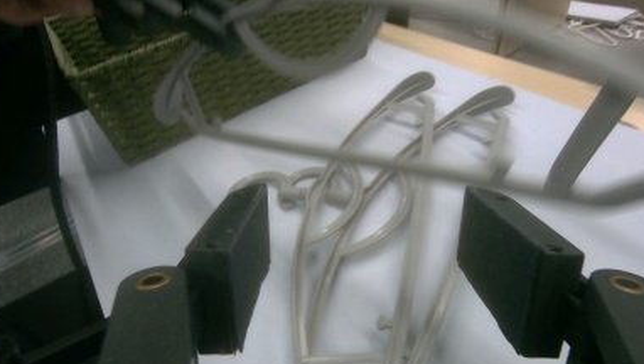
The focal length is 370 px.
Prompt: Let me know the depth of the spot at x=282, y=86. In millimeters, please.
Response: Looks like 513 millimeters.

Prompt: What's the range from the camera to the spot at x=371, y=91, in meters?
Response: Close to 0.492 meters.

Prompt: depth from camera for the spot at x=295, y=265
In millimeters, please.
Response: Its depth is about 297 millimeters.

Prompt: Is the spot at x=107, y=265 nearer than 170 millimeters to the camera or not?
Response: No

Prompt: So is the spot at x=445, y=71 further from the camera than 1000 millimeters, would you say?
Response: No

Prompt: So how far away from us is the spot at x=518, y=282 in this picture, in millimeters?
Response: Looks like 76 millimeters.

